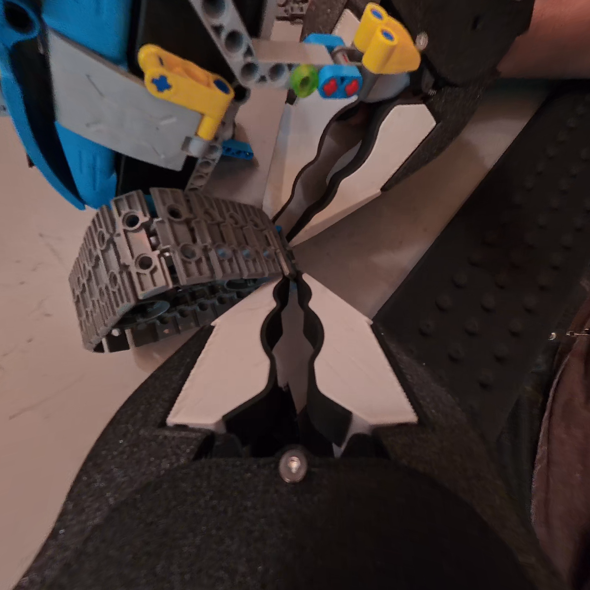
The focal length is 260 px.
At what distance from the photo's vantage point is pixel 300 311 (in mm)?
175

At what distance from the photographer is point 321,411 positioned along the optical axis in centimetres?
7.2

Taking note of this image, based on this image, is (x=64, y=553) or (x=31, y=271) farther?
(x=31, y=271)

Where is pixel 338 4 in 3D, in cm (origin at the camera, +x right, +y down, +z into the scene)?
(1.8, -11.9, 10.8)

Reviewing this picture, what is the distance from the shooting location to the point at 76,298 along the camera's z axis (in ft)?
0.379

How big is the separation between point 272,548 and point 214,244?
8.7 centimetres

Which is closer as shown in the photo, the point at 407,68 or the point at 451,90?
the point at 407,68

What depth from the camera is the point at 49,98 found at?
6.8cm

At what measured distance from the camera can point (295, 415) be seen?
0.157 meters

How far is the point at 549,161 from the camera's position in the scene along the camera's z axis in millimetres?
209

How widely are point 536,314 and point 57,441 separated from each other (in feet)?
0.989

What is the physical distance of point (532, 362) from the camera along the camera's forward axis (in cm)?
16.5

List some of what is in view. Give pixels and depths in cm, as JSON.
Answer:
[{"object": "pale table", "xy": [38, 374], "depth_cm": 14.6}]

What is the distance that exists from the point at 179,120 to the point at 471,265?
0.618 ft

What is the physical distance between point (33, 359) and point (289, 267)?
155 millimetres

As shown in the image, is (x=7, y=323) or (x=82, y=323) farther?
(x=7, y=323)

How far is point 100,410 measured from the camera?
0.478ft

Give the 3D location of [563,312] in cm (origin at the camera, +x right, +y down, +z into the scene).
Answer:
(18.5, 1.2, 17.8)
